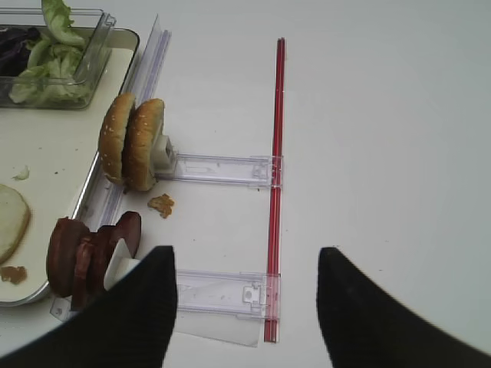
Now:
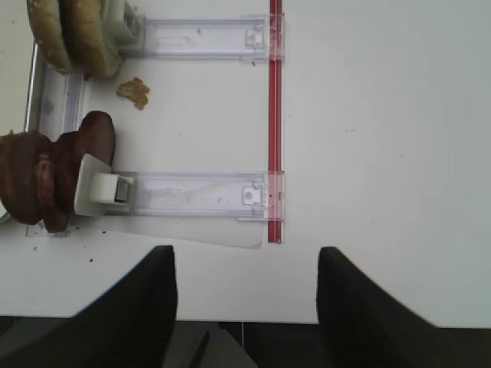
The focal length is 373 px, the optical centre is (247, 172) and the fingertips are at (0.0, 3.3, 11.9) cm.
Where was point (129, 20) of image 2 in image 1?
[168, 152]
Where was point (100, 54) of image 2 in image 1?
[145, 169]
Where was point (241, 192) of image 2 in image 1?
[242, 291]
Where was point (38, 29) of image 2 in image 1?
[106, 146]
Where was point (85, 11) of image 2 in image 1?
[142, 138]
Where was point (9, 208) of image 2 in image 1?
[50, 275]
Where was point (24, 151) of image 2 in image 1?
[72, 233]
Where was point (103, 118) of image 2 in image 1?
[137, 217]
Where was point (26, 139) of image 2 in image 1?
[75, 225]
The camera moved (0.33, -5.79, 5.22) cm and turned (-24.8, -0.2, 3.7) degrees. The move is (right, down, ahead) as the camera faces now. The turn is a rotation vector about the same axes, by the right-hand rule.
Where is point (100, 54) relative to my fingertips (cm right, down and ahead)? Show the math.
In image 1: (145, 169)
Lens distortion: small
Without the rotation = (145, 169) rotated by (24.8, 0.2, -3.7) degrees = (131, 4)
Disparity in y = 4 − 54 = -50 px
Pixels from centre = 4 − 172 = -168 px
Depth = (focal length × move down − pixels from centre × move ahead) / disparity = (373 × (-5.79) − (-168) × 5.22) / (-50) = (-2159.67 − (-876.96)) / (-50) = -1282.71 / (-50) = 25.7 cm
Right of the camera = (x − centre x) × depth / focal length = (100 − 247) × 25.7 / 373 = -10.1 cm
Down from the camera = (y − centre y) × depth / focal length = (54 − 172) × 25.7 / 373 = -8.1 cm
From the fingertips = (right, down, depth) − fingertips = (-10.1, -8.1, 25.7) − (0.0, 3.3, 11.9) = (-10.1, -11.4, 13.8) cm
Is that point where the fingertips would close? no
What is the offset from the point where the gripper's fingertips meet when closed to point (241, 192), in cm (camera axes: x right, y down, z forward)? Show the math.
In image 1: (242, 291)
Lens distortion: small
Without the rotation = (242, 291) rotated by (24.8, 0.2, -3.7) degrees = (246, 126)
Disparity in y = 126 − 192 = -66 px
Pixels from centre = 126 − 172 = -46 px
Depth = (focal length × move down − pixels from centre × move ahead) / disparity = (373 × (-5.79) − (-46) × 5.22) / (-66) = (-2159.67 − (-240.12)) / (-66) = -1919.55 / (-66) = 29.1 cm
Right of the camera = (x − centre x) × depth / focal length = (241 − 247) × 29.1 / 373 = -0.5 cm
Down from the camera = (y − centre y) × depth / focal length = (192 − 172) × 29.1 / 373 = 1.6 cm
From the fingertips = (right, down, depth) − fingertips = (-0.5, 1.6, 29.1) − (0.0, 3.3, 11.9) = (-0.5, -1.7, 17.2) cm
Is that point where the fingertips would close? no
